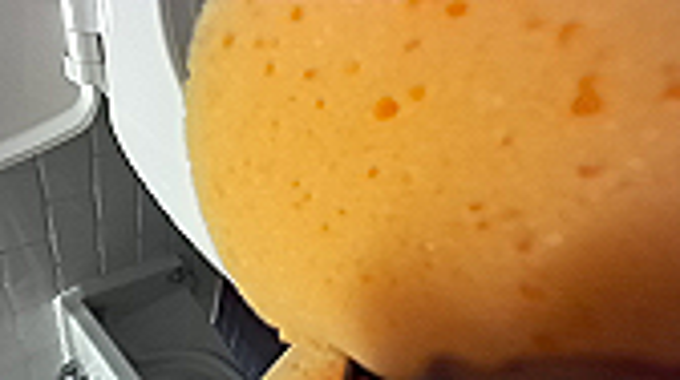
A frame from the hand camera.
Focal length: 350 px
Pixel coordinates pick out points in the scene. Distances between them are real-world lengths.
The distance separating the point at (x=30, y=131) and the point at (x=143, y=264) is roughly 66.5 cm.
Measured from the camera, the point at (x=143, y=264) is 86.2 cm away.
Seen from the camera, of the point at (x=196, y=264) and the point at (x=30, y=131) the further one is the point at (x=196, y=264).
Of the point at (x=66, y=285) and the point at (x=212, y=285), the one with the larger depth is the point at (x=212, y=285).
